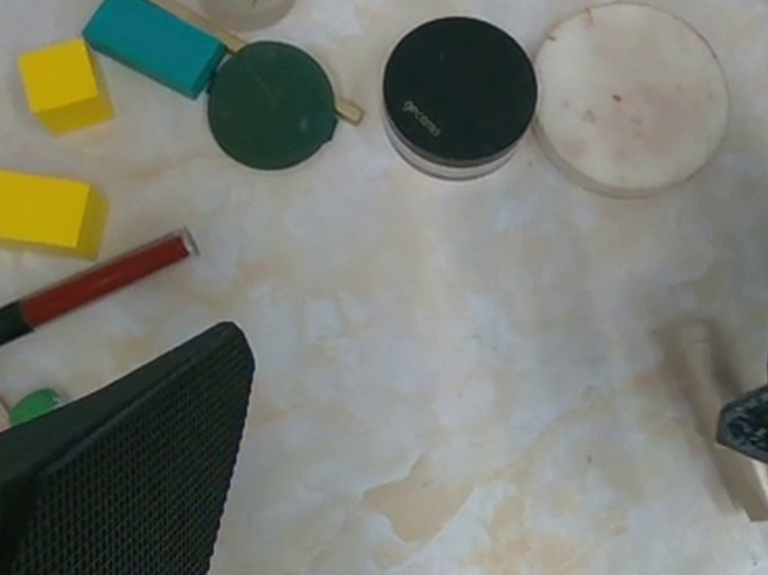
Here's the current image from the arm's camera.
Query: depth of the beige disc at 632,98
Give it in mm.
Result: Roughly 384 mm from the viewpoint.
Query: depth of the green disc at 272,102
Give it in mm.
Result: Roughly 364 mm from the viewpoint.
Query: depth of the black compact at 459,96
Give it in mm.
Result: Roughly 358 mm from the viewpoint.
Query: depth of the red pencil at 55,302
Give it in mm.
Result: Roughly 332 mm from the viewpoint.
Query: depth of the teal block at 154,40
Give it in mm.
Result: Roughly 361 mm from the viewpoint.
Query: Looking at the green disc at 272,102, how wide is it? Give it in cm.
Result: roughly 5.1 cm
